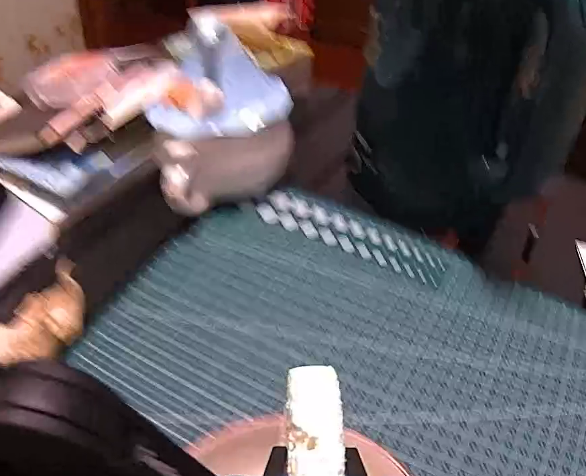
From this vantage point, how far off is the pale sponge seen at (314,455)? Answer: Estimated at 0.103 m.
From this vantage point, how far off is pixel (282,2)? Answer: Estimated at 2.078 m.
From this vantage point, how far off is pixel (273,1)? Answer: Estimated at 2.102 m.
From this vantage point, how far off is pixel (418,163)? Answer: Estimated at 0.361 m.
From this vantage point, how far off is pixel (572,440)? Answer: Estimated at 0.246 m.
